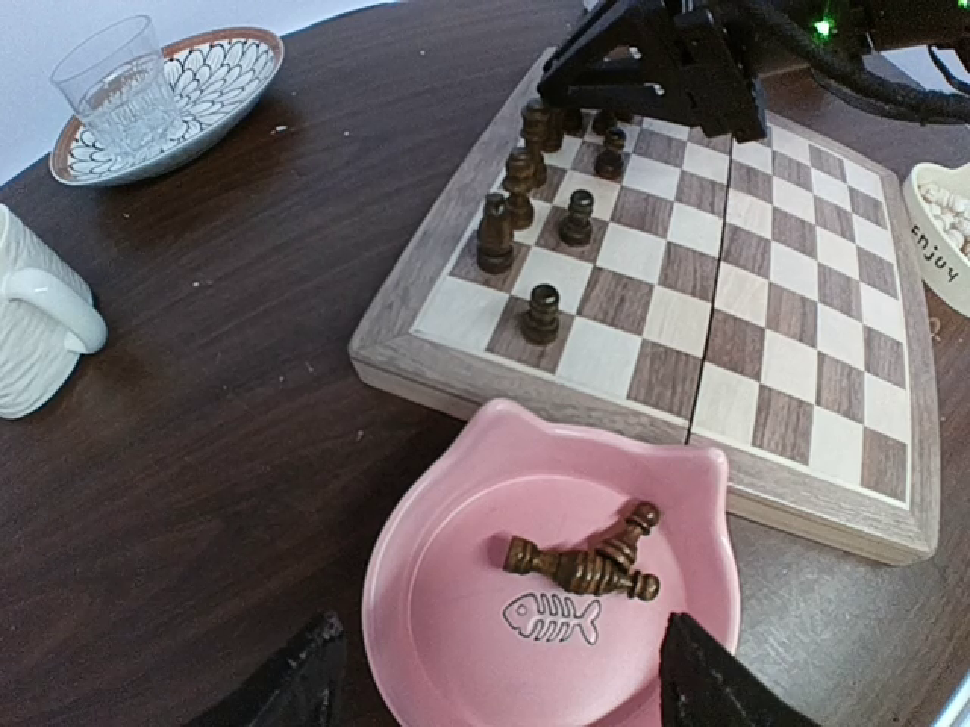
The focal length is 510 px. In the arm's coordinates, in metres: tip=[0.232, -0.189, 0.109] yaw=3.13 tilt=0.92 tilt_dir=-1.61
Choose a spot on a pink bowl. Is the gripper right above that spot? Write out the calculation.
Pink bowl: at (440, 608)
Where the gripper would land: (497, 638)
Offset right in the image ≈ -0.021 m
Offset up in the image ≈ 0.012 m
Image right, in the arm's axes = (cos(yaw), sin(yaw)) = (cos(3.13), sin(3.13)) = (-1.000, 0.012)
Image up, in the arm's axes = (-sin(yaw), cos(yaw)) = (-0.012, -1.000)
Move = offset right × image right + offset up × image up = -0.021 × (-1.000, 0.012) + 0.012 × (-0.012, -1.000) = (0.021, -0.012) m
New position = tip + move = (0.232, -0.189) + (0.021, -0.012) = (0.253, -0.201) m
Distance to move = √(0.021² + (-0.012)²) = 0.024 m
Lined up (within 0.02 m)? 0.024 ≥ 0.02, so no
